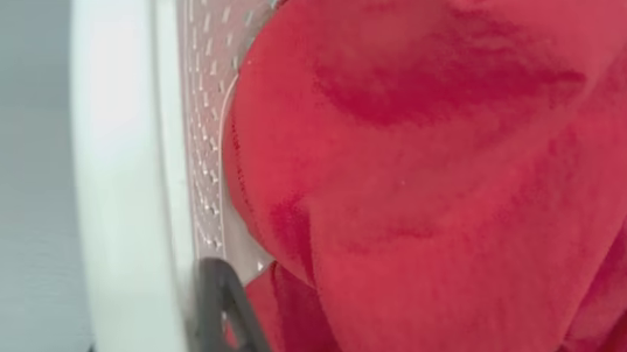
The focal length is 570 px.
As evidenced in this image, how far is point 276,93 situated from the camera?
0.188 meters

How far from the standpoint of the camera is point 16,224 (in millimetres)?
229

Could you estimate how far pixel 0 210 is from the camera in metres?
0.229

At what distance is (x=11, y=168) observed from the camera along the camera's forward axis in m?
0.234

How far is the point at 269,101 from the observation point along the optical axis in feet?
0.613

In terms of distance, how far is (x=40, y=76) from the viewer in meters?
0.245

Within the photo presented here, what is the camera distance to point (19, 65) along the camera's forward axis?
9.62 inches
